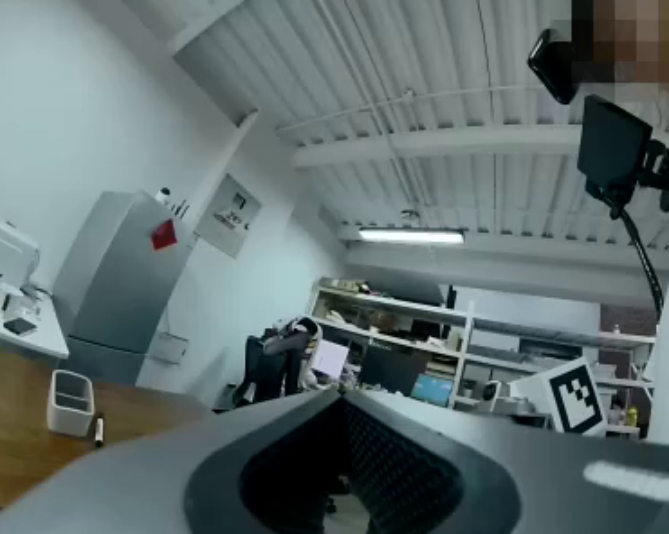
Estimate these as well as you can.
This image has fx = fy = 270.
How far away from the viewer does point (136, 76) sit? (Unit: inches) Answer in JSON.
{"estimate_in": 61.2}
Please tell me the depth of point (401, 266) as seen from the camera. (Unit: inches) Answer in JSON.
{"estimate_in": 155.0}
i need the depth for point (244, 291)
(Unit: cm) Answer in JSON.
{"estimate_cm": 252.2}
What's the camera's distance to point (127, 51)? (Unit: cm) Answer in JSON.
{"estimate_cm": 143.7}
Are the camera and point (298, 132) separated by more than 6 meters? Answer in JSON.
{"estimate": false}
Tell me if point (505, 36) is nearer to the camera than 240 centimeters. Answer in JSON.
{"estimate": true}
